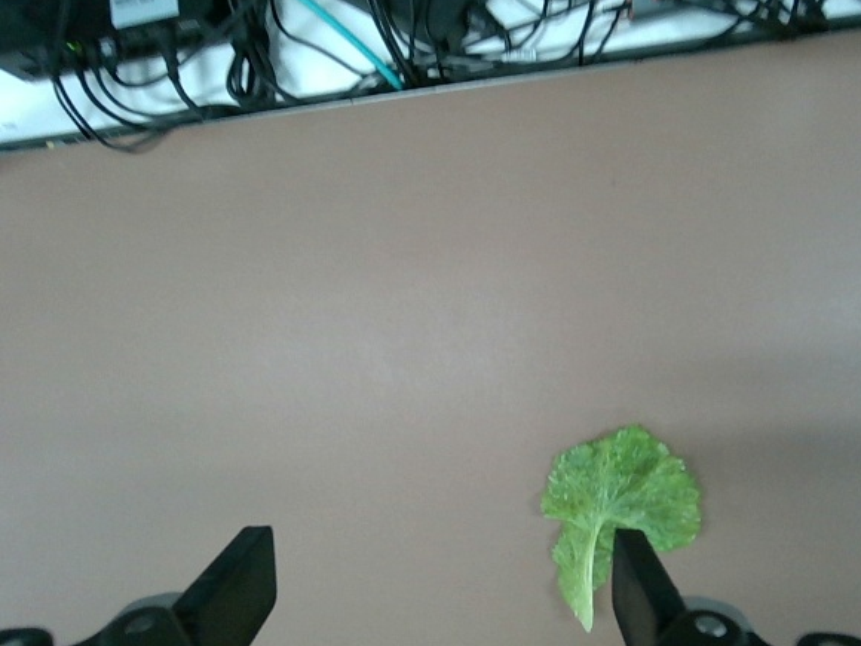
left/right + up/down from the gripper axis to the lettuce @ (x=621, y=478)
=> Right: 132 mm / down: 84 mm.
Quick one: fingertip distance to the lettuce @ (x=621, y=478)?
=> 362 mm.
